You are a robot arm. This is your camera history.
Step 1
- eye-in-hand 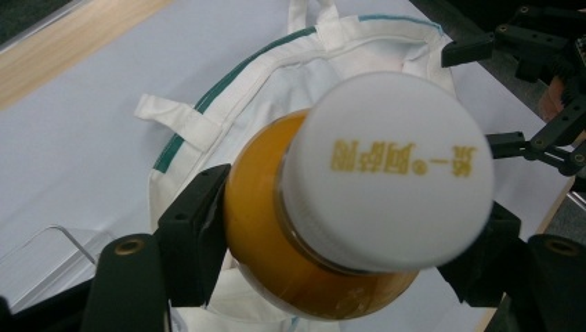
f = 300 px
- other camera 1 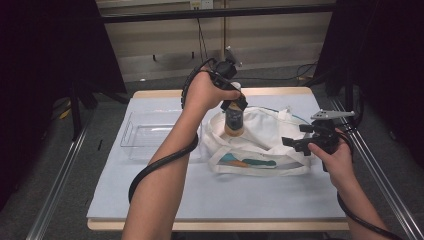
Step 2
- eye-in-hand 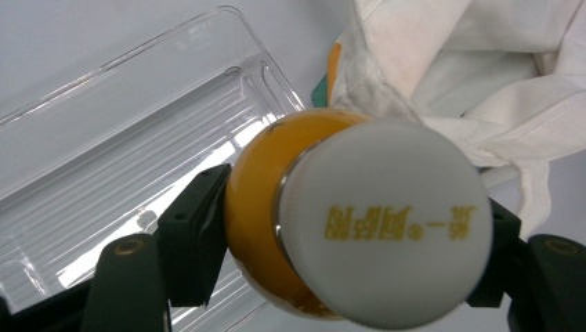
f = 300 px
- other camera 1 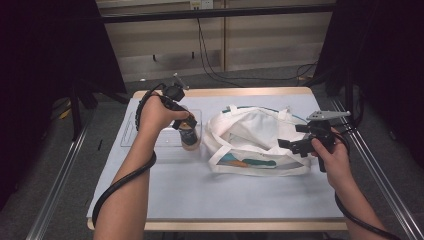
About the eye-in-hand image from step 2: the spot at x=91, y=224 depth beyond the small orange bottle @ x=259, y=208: 148 millimeters.
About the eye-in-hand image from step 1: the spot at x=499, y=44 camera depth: 249 millimeters.
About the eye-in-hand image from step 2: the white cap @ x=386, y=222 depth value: 51 millimeters.
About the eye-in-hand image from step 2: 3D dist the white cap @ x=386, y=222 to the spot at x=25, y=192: 272 millimeters.
